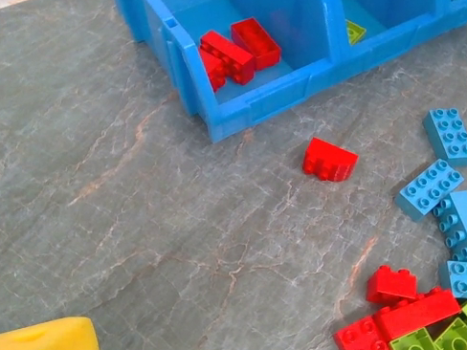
Question: If the photo is revealed on screen with a downward wipe, which of the red lego at [360, 341] or the light blue brick at [421, 195] shows up first?
Answer: the light blue brick

Question: Does the red lego at [360, 341] fall inside the left half of the frame?
Answer: no

